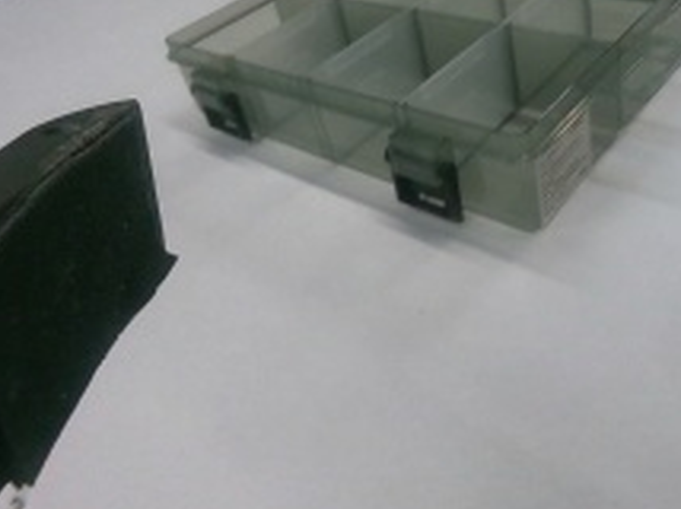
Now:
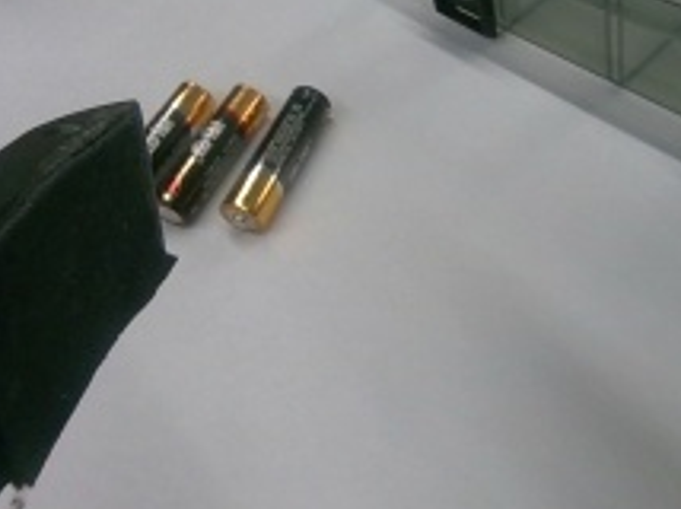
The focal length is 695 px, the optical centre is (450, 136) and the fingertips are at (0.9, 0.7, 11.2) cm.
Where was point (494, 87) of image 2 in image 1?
[246, 175]
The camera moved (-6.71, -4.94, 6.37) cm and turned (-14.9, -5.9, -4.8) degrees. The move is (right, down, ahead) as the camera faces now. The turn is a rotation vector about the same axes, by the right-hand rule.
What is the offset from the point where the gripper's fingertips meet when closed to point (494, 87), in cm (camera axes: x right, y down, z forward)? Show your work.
Same point in image 1: (246, 175)
Lens distortion: small
Corrected for the turn = (246, 175) rotated by (14.9, 5.9, 4.8) degrees = (323, -21)
Parallax in x = 323 - 494 = -171 px
Pixels from centre = 323 - 450 = -127 px
Depth = (focal length * move right - pixels from centre * move ahead) / parallax = (695 * (-6.71) - (-127) * 6.37) / (-171) = (-4663.45 - (-808.99)) / (-171) = -3854.46 / (-171) = 22.5 cm
Right of the camera = (x - centre x) * depth / focal length = (494 - 450) * 22.5 / 695 = 1.4 cm
Down from the camera = (y - centre y) * depth / focal length = (87 - 136) * 22.5 / 695 = -1.6 cm
Offset = (right, down, depth) - fingertips = (1.4, -1.6, 22.5) - (0.9, 0.7, 11.2) = (0.5, -2.3, 11.3) cm
Between the fingers? no
